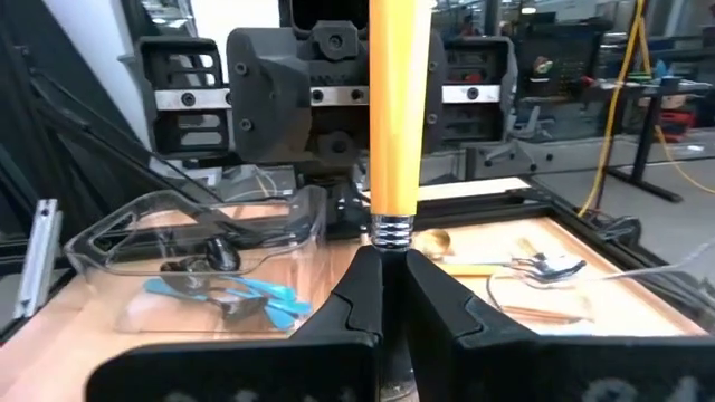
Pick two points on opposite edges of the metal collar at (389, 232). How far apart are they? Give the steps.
Physical span ≈ 1.2 cm
Edges: (370, 232), (411, 234)
Span in the image = √((411 − 370)² + (234 − 232)²) = 41 px
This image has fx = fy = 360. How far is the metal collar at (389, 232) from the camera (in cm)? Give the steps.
Distance = focal length × physical span ÷ span in the image = 360 × 1.2 ÷ 41 = 10.5 cm
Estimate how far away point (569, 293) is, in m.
0.417
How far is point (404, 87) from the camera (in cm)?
9.8
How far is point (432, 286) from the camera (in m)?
0.078
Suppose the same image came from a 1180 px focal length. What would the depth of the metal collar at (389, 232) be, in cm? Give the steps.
Distance = focal length × physical span ÷ span in the image = 1180 × 1.2 ÷ 41 = 34.5 cm
